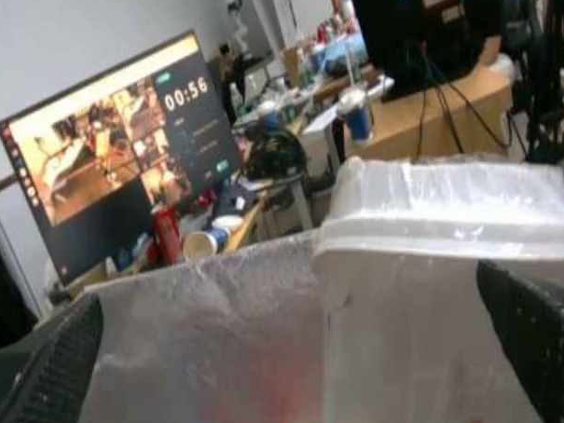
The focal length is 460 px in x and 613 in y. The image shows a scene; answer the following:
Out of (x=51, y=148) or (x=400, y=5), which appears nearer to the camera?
(x=51, y=148)

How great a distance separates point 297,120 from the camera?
231.8 cm

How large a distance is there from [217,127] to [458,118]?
0.74m

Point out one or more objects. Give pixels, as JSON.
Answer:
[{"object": "clear liner", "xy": [220, 397]}, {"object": "white handle", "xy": [454, 211]}]

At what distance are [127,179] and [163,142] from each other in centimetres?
14.3

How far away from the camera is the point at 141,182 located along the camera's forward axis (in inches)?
51.59

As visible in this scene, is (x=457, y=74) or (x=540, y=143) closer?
(x=457, y=74)

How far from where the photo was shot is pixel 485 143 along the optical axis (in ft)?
4.72

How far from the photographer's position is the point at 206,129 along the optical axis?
1.44 metres

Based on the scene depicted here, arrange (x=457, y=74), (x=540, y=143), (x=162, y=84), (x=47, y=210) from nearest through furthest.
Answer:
1. (x=47, y=210)
2. (x=162, y=84)
3. (x=457, y=74)
4. (x=540, y=143)

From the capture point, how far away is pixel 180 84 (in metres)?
1.41

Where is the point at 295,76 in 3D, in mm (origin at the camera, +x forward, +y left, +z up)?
(2847, -80, 617)

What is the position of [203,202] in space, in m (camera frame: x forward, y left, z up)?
(1.522, 0.266, 0.021)

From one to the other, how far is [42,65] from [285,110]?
197.4 cm

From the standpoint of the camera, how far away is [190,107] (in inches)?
55.86

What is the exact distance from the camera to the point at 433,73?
1.70 metres

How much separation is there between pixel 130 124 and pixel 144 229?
0.771 ft

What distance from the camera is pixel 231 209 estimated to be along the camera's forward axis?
1431 millimetres
